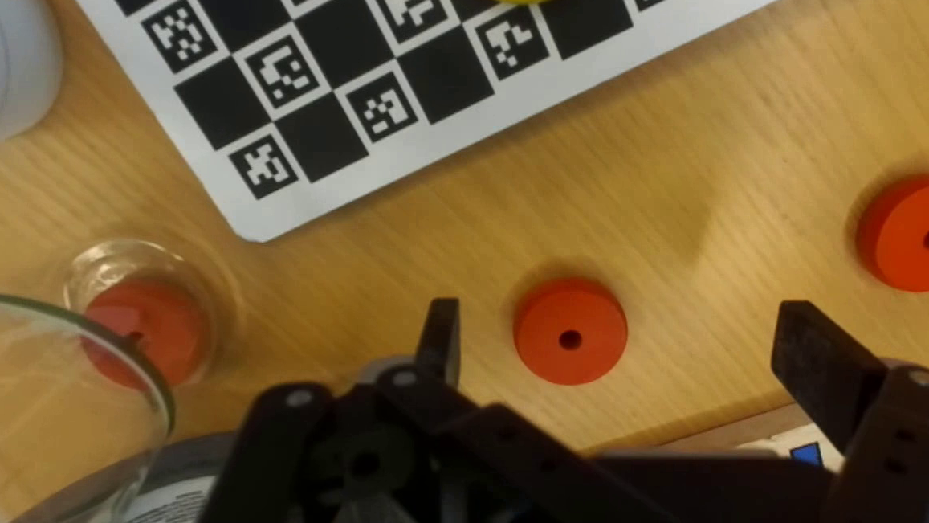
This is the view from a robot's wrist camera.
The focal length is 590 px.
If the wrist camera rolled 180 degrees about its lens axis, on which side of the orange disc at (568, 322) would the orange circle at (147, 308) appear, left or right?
Right
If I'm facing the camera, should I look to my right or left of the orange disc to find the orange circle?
Right
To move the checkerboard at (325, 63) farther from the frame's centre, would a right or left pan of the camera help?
Right
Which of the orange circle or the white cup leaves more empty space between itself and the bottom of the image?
The white cup
